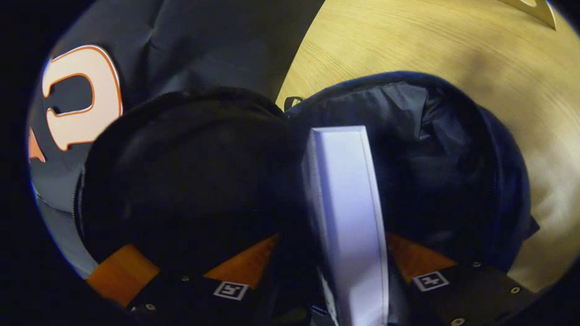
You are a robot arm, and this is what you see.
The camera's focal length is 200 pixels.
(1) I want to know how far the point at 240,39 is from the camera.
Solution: I'd estimate 0.307m.
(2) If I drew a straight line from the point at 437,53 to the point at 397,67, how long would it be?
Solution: roughly 0.059m
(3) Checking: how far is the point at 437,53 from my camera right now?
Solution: The camera is 0.140m from the point at 437,53.
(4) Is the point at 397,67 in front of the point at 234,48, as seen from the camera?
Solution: yes
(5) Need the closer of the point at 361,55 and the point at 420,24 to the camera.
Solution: Should be the point at 420,24.
